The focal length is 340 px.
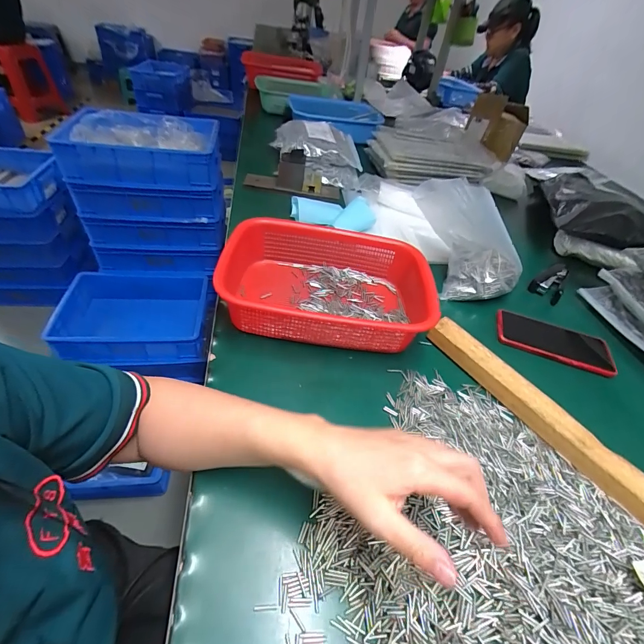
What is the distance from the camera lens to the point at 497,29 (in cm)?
150.9

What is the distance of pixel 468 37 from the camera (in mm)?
1276

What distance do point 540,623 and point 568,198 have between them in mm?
809

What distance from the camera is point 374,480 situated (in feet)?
0.78

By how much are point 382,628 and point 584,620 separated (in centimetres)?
16.0

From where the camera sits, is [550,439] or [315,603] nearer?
[315,603]

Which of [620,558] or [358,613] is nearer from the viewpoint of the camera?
[358,613]

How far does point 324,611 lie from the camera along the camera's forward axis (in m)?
0.27

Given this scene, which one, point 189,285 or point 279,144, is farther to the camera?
point 189,285

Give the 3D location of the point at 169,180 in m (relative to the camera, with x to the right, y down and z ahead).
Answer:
(-0.440, -0.408, 0.994)

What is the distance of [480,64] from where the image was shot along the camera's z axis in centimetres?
178.0

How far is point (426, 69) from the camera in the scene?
54.94 inches

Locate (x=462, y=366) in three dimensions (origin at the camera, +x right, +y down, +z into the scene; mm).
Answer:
(189, 59, 463)

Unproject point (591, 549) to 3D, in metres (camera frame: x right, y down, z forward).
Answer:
(0.245, 0.206, 0.312)

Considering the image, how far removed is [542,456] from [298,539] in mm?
279

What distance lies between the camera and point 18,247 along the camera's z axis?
1.21m

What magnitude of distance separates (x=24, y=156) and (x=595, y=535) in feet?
5.93

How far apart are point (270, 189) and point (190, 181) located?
0.38 metres

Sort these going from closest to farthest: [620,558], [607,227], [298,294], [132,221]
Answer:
1. [620,558]
2. [298,294]
3. [607,227]
4. [132,221]

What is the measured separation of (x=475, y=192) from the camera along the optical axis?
46.6 cm

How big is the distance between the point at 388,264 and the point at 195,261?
2.719 feet

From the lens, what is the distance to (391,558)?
28.9 centimetres

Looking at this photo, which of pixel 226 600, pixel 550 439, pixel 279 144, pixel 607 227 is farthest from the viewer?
pixel 279 144
